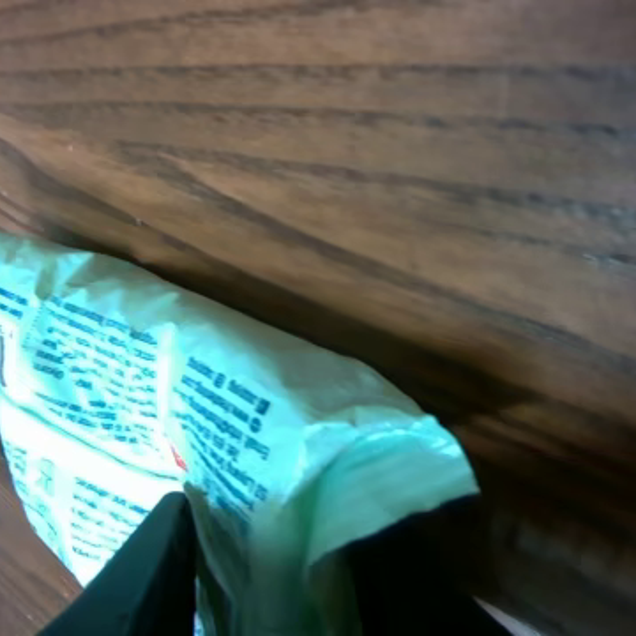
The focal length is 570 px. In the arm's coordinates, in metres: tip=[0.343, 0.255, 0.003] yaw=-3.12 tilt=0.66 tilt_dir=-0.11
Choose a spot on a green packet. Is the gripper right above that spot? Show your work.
Green packet: pixel (163, 398)
Where the gripper would land: (292, 526)
Offset right in the image ≈ -0.023 m
Offset up in the image ≈ 0.018 m
Image right, in the arm's axes = (cos(yaw), sin(yaw)) = (cos(-3.12), sin(-3.12)) = (-1.000, -0.022)
Image up, in the arm's axes = (-sin(yaw), cos(yaw)) = (0.022, -1.000)
Move = offset right × image right + offset up × image up = -0.023 × (-1.000, -0.022) + 0.018 × (0.022, -1.000) = (0.023, -0.017) m
New position = tip + move = (0.343, 0.255) + (0.023, -0.017) = (0.366, 0.238) m
Distance to move = √(0.023² + (-0.017)²) = 0.029 m
Lined up (within 0.02 m)? 0.029 ≥ 0.02, so no
